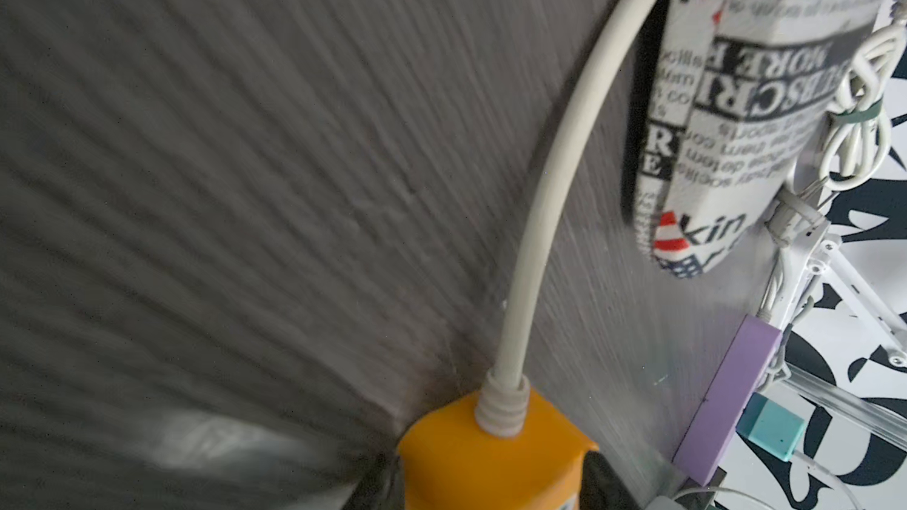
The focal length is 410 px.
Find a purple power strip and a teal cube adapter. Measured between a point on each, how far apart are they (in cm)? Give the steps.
Purple power strip: at (758, 338), depth ≈ 37.7 cm
Teal cube adapter: at (770, 424), depth ≈ 37.4 cm
Gap in the image plane ≈ 7.3 cm
Depth gap = 37.7 − 37.4 = 0.3 cm
Total distance = √(gap in the image plane² + depth gap²) = √(7.3² + 0.3²) = 7.3 cm
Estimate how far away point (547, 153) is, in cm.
9.6
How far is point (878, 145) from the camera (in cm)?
33.9
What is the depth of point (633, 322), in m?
0.178
